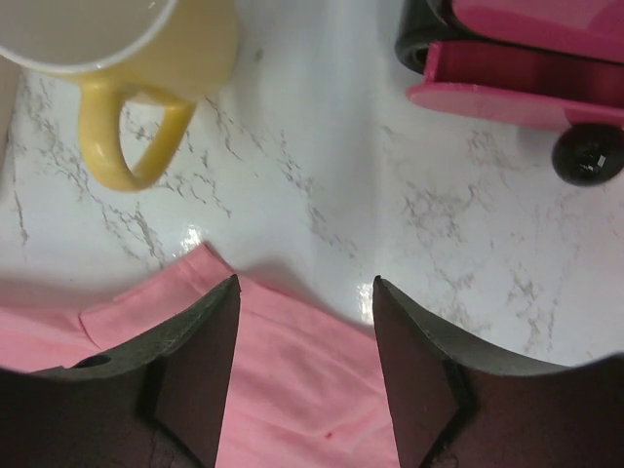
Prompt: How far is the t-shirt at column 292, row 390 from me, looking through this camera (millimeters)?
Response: It's 227 mm away.

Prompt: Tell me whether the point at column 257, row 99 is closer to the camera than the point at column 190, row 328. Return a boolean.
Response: False

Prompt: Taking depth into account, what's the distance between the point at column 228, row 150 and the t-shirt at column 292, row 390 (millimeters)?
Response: My estimate is 146 mm.

